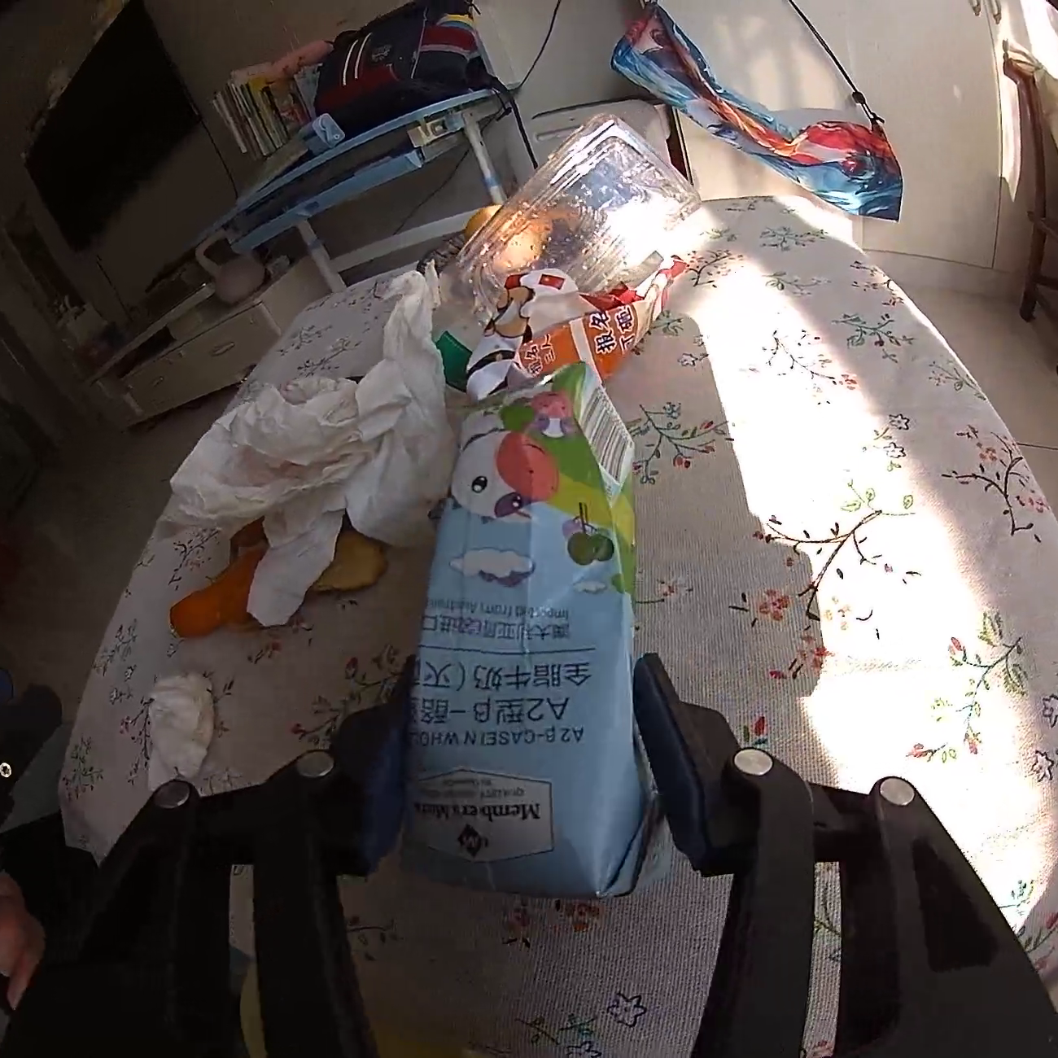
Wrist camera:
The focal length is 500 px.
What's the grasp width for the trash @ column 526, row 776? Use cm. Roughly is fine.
4 cm

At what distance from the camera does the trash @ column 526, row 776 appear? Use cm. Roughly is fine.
8 cm

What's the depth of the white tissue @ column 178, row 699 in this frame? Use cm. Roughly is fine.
16 cm

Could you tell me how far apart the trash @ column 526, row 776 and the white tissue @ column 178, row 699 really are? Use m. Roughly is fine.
0.17 m

